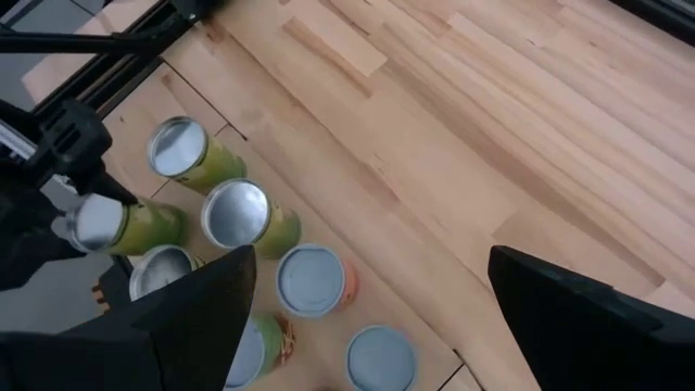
Q: Using screen coordinates where y increases downward, is the dy needed to move a cursor from the dull metal lid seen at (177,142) to the carried can seen at (116,228) negative or positive?
A: positive
Q: To centre the dull metal lid in the photo, should the dull metal lid be slid left or right, as seen from the camera?
A: right
Q: For someone standing opposite the camera and facing it, is the colourful can seen at (317,281) to their left or right of the dull metal lid?
A: left
Q: With the gripper at the image centre, which of its sides is less likely to bump the carried can seen at (116,228), left or right?
A: right
Q: To give the colourful can seen at (317,281) more sideways clearance from the carried can seen at (116,228), which way should the colourful can seen at (317,281) be slid in the image, left or right?
A: right
